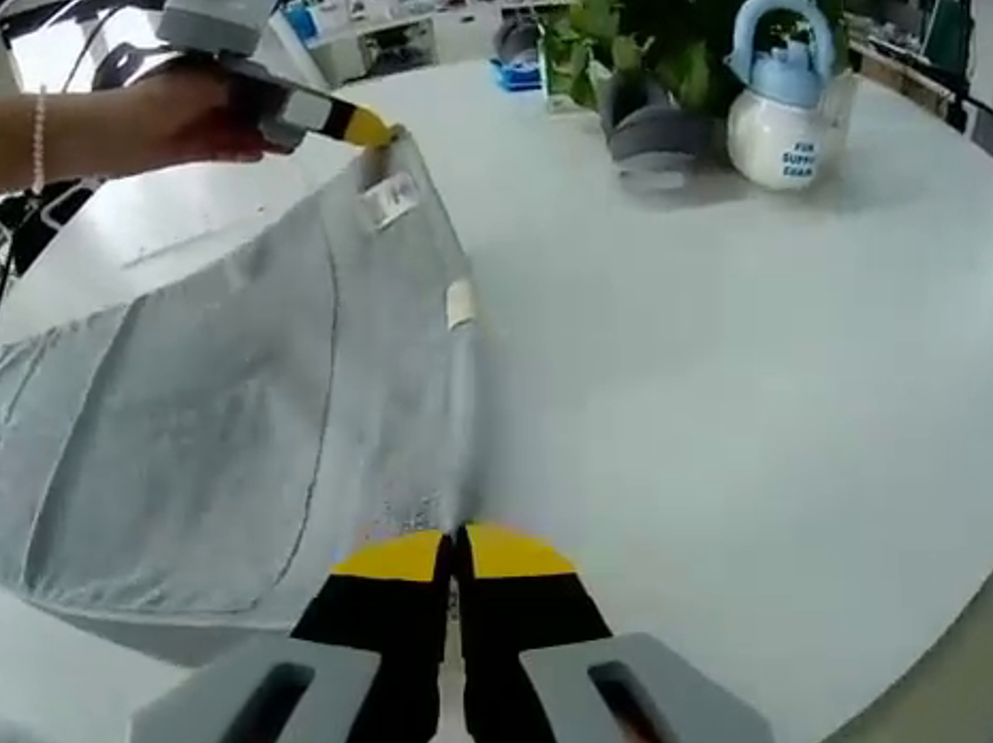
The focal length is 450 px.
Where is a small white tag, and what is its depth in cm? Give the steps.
Location: (389, 197)
Endpoints: (365, 216), (416, 184)
Size in pixels = sqrt((416 - 365)^2 + (216 - 184)^2) = 60 px
True size ≈ 4.2 cm
Distance = focal length * true size / size in pixels = 450 * 4.2 / 60 = 31.5 cm
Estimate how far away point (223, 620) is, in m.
0.176
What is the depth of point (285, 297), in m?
0.321
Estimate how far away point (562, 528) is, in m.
0.197
